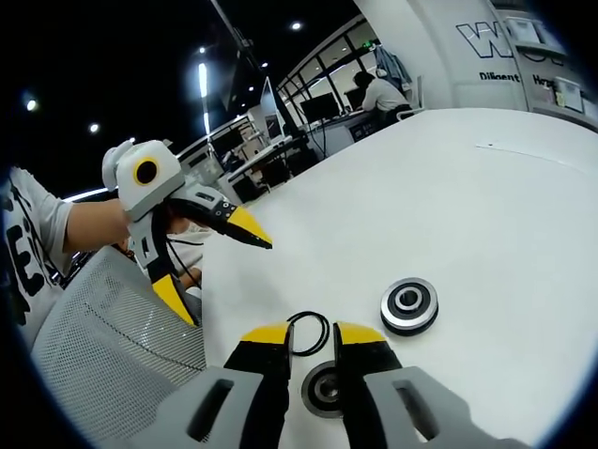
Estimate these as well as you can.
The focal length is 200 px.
What's the spatial distance between the point at x=438, y=364 and the point at x=445, y=279 in inches? Format: JSON Answer: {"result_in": 2.8}
How far away does the point at x=438, y=364 sit from the point where this was shot in inches? Format: JSON Answer: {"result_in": 3.0}
which of the point at x=261, y=127 and the point at x=406, y=297 does the camera see from farther away
Format: JSON Answer: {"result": "point at x=261, y=127"}
